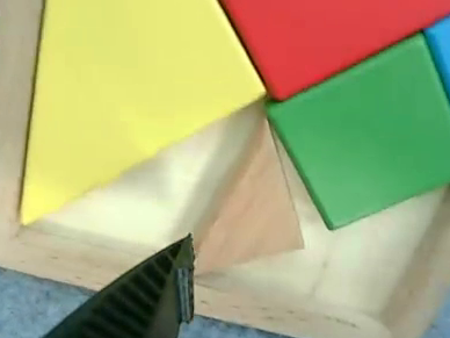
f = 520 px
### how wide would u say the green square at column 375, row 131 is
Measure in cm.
3.6cm

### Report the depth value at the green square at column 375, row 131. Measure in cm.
11.7cm

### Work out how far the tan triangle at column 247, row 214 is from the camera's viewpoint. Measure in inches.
5.1in

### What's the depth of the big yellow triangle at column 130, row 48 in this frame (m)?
0.111m

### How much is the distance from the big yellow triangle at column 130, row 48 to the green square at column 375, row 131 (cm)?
5.7cm

